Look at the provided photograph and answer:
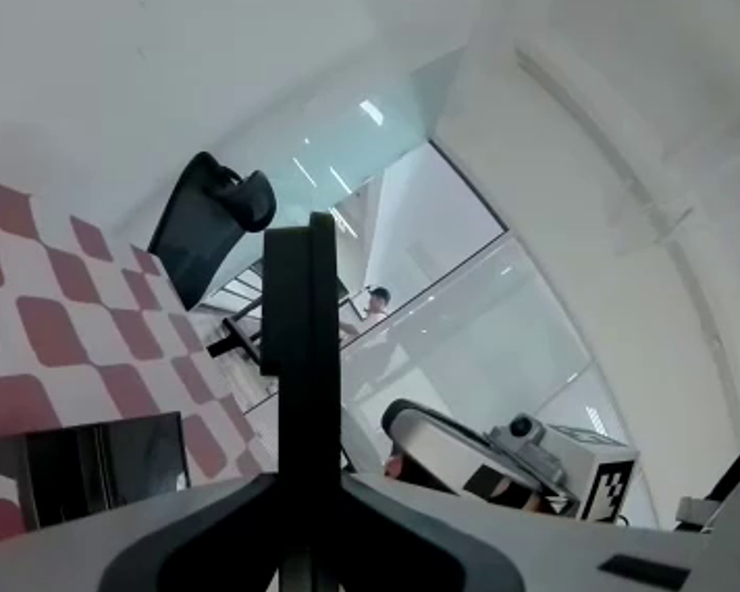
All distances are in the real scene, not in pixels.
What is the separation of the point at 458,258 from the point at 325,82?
5.242ft

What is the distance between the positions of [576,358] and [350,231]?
2604 mm

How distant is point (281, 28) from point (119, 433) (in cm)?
118.0

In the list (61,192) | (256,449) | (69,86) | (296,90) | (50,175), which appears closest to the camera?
(256,449)

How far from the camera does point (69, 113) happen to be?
0.55 meters

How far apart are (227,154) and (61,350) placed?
1185 millimetres

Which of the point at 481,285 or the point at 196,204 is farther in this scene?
the point at 481,285

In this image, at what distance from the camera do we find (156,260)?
0.54 meters

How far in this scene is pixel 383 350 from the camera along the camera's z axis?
2051 mm

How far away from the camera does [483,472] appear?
16.8 cm

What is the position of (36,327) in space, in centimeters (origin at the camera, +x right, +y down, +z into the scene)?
(-29.9, 2.3, 18.5)

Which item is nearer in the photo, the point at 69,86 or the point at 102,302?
the point at 102,302

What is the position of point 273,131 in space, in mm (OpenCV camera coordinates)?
(-387, -714, 1227)

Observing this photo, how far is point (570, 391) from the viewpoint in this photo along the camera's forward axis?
2034 mm

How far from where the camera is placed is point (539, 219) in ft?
6.66

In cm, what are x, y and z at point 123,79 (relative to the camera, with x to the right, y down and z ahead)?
(-63.4, -62.1, 60.4)

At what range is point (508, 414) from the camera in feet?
6.72

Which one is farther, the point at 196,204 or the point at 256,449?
the point at 196,204

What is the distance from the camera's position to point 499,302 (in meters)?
2.07

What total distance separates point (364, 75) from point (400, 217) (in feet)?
5.20

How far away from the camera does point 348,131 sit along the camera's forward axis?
1.55 metres

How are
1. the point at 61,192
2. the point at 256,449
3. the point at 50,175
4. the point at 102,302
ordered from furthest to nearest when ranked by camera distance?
1. the point at 61,192
2. the point at 50,175
3. the point at 256,449
4. the point at 102,302

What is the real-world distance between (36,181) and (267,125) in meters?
0.88
